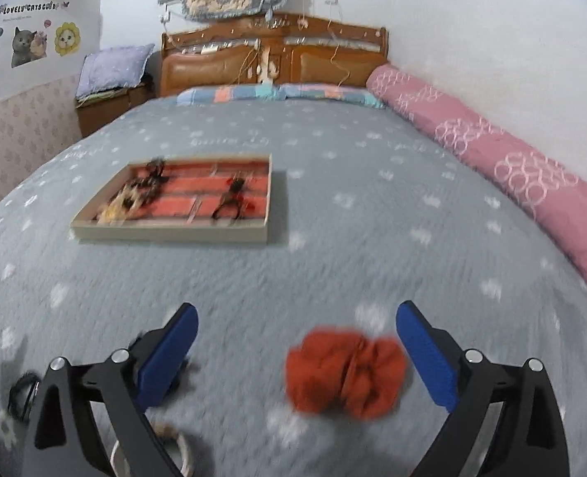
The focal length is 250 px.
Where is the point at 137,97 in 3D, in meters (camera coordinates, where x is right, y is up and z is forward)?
(-1.184, 1.049, 1.435)

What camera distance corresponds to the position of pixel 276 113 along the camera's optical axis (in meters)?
1.006

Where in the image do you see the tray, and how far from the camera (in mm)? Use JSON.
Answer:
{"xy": [171, 234], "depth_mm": 311}

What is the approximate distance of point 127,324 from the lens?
222mm

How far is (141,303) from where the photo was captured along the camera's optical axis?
9.67 inches

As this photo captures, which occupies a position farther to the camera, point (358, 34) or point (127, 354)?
point (358, 34)

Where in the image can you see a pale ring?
[171, 451]

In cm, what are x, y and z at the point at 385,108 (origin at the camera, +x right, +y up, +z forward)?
(55.7, 78.8, 133.1)

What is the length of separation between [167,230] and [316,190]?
26.5 centimetres

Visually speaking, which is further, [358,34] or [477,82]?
[358,34]

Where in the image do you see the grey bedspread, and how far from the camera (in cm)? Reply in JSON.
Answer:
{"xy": [336, 256], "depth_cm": 32.0}

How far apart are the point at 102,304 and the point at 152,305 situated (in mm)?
73

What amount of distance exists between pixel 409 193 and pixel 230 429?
47.9 cm

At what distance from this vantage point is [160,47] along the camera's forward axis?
142.4cm

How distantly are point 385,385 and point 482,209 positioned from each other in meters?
0.457

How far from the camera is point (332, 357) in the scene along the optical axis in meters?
0.173

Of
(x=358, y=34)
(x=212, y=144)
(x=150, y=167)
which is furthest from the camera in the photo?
(x=358, y=34)

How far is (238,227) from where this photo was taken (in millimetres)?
311

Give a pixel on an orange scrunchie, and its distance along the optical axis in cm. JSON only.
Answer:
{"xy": [347, 378], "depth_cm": 15.5}

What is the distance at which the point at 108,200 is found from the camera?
0.404 meters

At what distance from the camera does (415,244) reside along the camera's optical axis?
34.2cm
